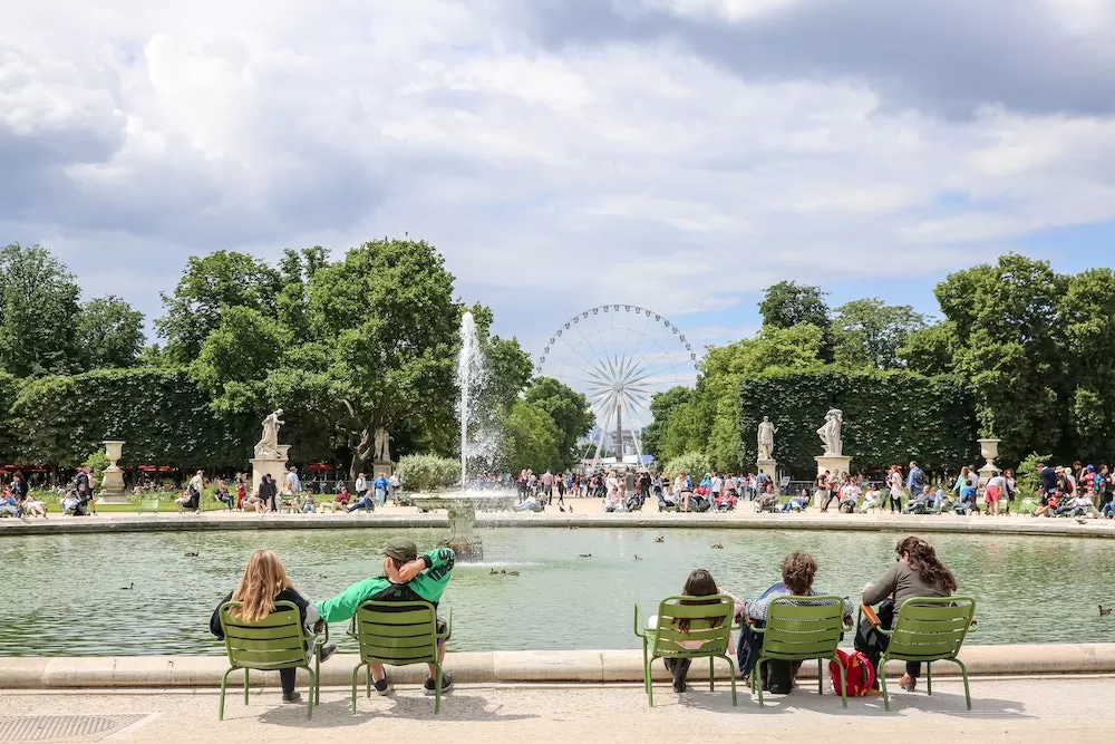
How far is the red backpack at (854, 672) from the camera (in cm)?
695.3
